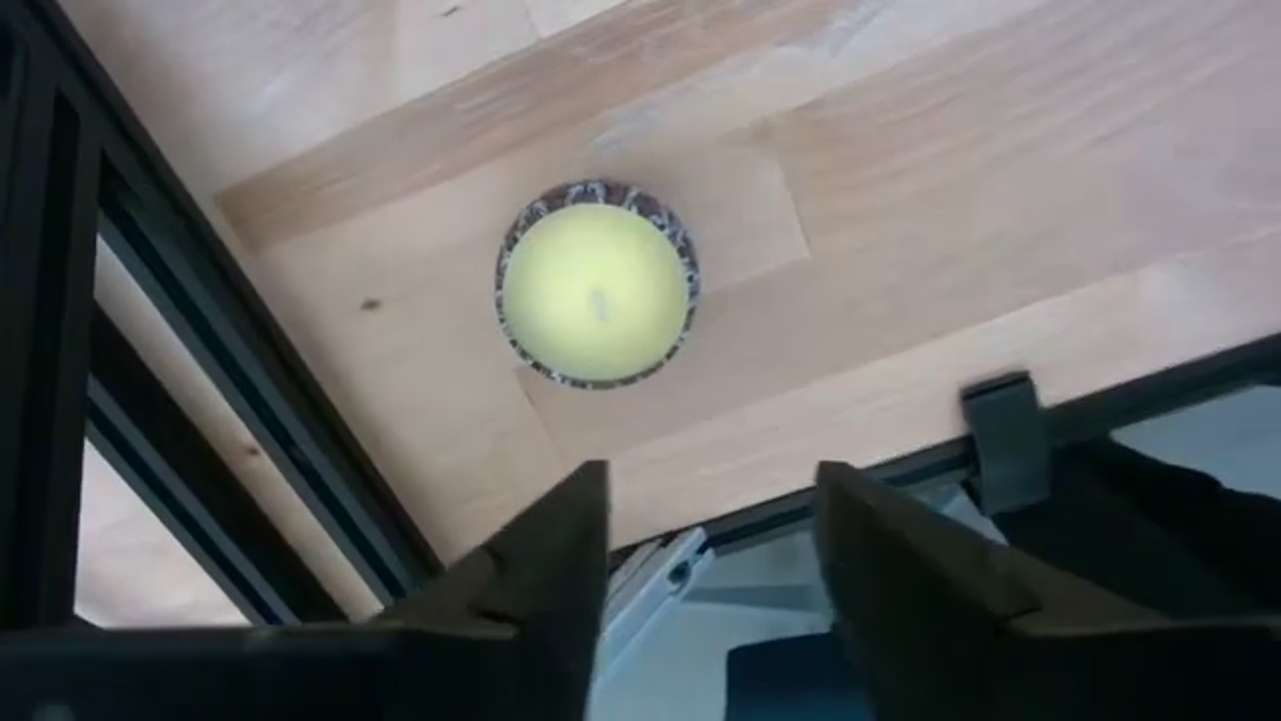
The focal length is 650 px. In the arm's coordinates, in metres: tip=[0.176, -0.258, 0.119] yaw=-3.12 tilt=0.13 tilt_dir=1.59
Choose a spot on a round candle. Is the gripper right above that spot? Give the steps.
Round candle: pixel (593, 283)
Spot straight below the gripper: (681, 289)
Error right in the picture ≈ -0.025 m
Error up in the picture ≈ 0.004 m
Picture right, in the arm's axes = (cos(yaw), sin(yaw)) = (cos(-3.12), sin(-3.12)) = (-1.000, -0.022)
Picture up, in the arm's axes = (-sin(yaw), cos(yaw)) = (0.022, -1.000)
Move = error right · picture right + error up · picture up = -0.025 · (-1.000, -0.022) + 0.004 · (0.022, -1.000) = (0.025, -0.003) m
New position = tip + move = (0.176, -0.258) + (0.025, -0.003) = (0.201, -0.261) m
Length of the move = √(0.025² + (-0.003)²) = 0.025 m
Lined up (within 0.02 m)? 0.025 ≥ 0.02, so no
